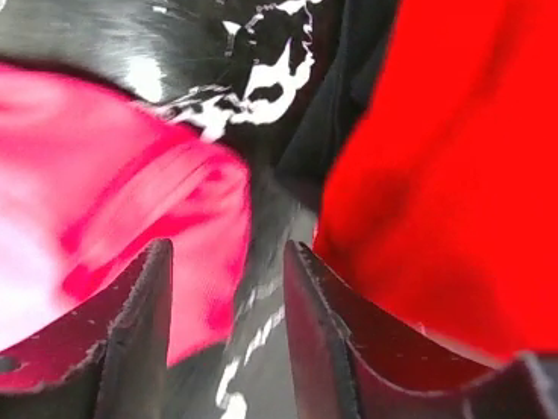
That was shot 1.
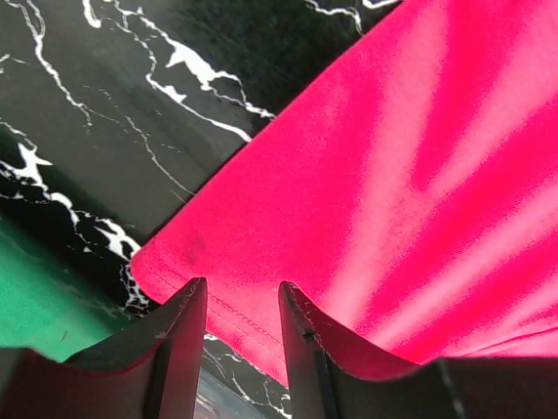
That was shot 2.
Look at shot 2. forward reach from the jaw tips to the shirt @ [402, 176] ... 1.2 cm.
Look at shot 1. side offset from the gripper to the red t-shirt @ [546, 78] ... Right by 5.7 cm.
